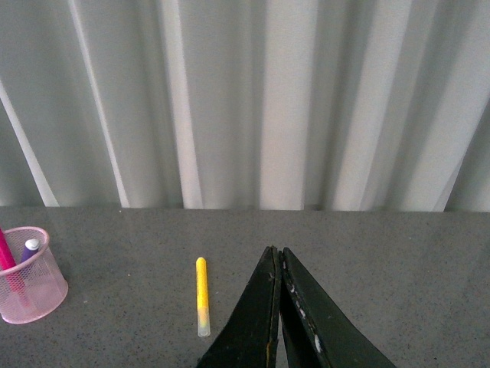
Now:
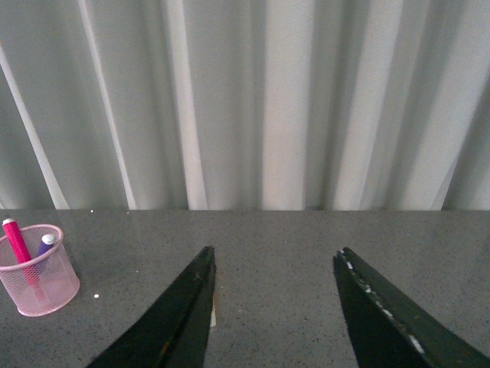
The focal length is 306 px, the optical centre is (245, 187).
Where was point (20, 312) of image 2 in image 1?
[4, 319]
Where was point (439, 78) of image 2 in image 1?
[447, 76]
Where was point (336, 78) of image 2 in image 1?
[339, 74]
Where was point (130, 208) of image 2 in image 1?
[123, 206]
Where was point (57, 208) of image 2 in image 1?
[46, 205]
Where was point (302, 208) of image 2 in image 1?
[300, 207]
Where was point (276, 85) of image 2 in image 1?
[276, 80]
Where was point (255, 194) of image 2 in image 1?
[252, 192]
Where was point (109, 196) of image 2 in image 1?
[101, 193]
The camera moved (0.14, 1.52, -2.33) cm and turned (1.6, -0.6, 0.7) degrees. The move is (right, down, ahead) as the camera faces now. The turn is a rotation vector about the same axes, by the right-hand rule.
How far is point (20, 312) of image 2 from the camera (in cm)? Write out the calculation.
Same point in image 1: (4, 319)
Lens distortion: small
Without the rotation = (4, 319) rotated by (-1.6, 0.6, -0.7) degrees = (8, 331)
Parallax in y = 331 - 312 = 19 px
Pixels from centre = 331 - 187 = 144 px
Depth = (focal length × move down - pixels from centre × move ahead) / parallax = (306 × 1.52 - 144 × (-2.33)) / 19 = (465.12 - (-335.52)) / 19 = 800.64 / 19 = 42.1 cm
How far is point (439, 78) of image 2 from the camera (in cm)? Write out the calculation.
Same point in image 1: (447, 76)
Lens distortion: small
Without the rotation = (447, 76) rotated by (-1.6, 0.6, -0.7) degrees = (448, 82)
Parallax in x = 448 - 439 = 9 px, too small to triangulate
Depth ≈ 53.6 cm
